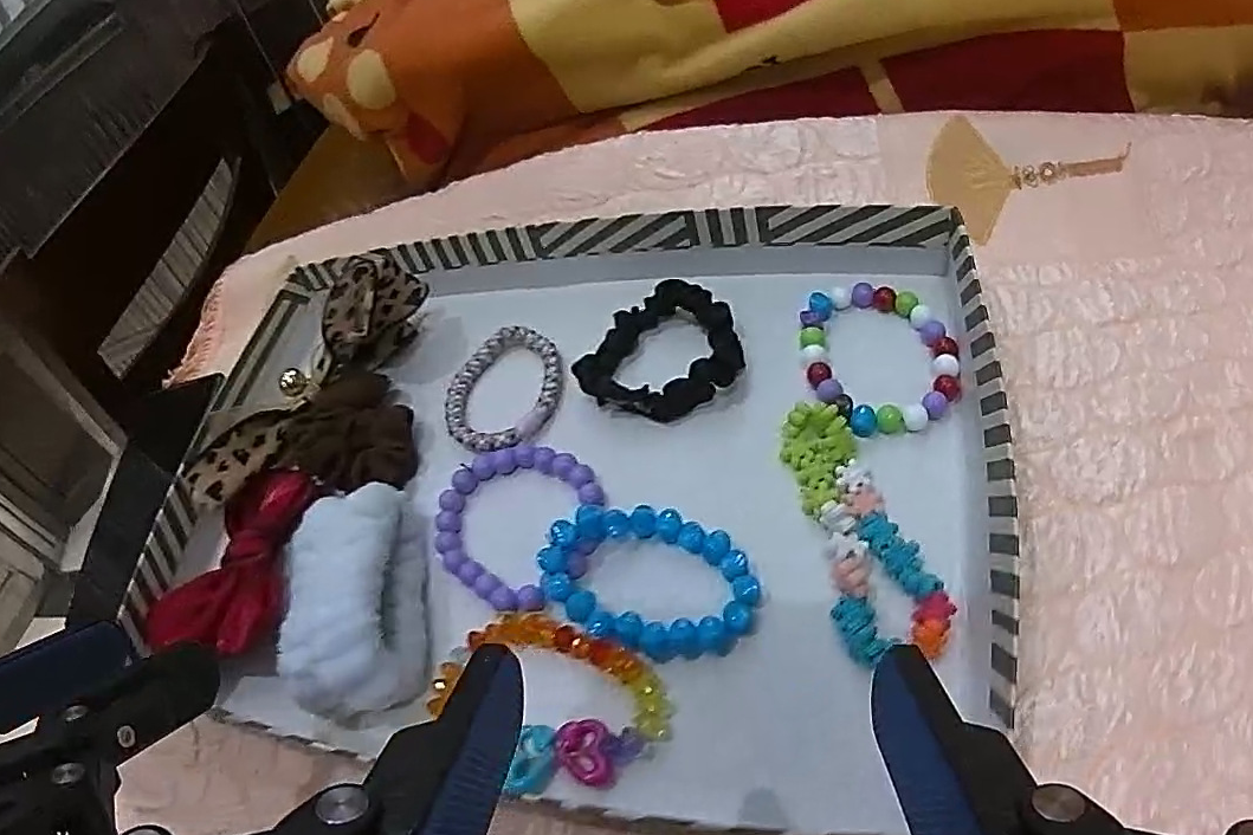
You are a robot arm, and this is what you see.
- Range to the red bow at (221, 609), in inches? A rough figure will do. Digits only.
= 9
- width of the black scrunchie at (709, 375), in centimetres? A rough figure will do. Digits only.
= 6
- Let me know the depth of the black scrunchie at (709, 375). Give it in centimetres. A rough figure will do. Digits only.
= 26
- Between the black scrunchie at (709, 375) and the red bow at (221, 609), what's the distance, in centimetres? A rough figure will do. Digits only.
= 21
